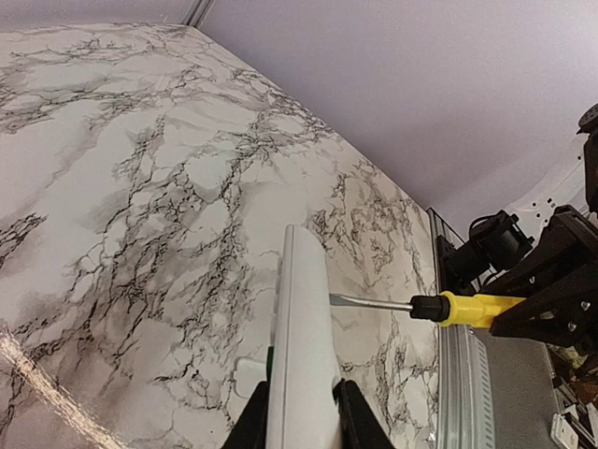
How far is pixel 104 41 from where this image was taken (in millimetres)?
347

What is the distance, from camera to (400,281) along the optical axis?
39.7cm

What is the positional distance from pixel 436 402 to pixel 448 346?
0.101 m

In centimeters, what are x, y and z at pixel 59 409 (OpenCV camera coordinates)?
(-12.7, 9.2, 11.1)

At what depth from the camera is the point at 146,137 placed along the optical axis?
28.2 centimetres

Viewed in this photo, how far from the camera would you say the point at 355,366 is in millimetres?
256

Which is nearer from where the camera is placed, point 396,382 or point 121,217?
point 121,217

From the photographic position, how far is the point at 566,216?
0.552 feet

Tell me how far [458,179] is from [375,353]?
0.507 metres

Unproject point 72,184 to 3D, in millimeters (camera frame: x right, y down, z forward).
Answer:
(-180, -36, 197)

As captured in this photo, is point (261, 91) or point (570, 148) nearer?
point (570, 148)

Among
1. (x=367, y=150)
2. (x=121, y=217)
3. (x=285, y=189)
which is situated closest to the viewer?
(x=121, y=217)

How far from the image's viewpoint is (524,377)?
1.511 ft

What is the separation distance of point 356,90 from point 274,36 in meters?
0.223

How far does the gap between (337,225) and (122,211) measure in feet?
0.825

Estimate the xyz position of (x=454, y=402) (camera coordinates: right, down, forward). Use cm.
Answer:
(17.2, 19.7, 29.8)

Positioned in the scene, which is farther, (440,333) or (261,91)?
(261,91)

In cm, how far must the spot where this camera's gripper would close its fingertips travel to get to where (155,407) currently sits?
11.1

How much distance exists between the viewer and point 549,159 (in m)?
0.547

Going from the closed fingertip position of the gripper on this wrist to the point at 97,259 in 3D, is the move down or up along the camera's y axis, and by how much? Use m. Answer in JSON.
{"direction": "up", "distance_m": 0.034}

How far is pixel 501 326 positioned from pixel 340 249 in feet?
0.731

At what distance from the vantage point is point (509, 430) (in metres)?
0.323

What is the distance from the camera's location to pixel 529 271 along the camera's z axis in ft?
0.521

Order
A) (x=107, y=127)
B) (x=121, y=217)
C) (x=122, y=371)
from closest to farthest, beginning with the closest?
(x=122, y=371) → (x=121, y=217) → (x=107, y=127)

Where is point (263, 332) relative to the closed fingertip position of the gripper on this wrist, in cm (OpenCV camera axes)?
(-3.2, 2.3, 13.3)

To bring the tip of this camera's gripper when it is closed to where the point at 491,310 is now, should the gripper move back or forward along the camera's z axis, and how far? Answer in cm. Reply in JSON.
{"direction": "forward", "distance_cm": 5.9}

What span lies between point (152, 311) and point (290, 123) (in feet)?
1.357
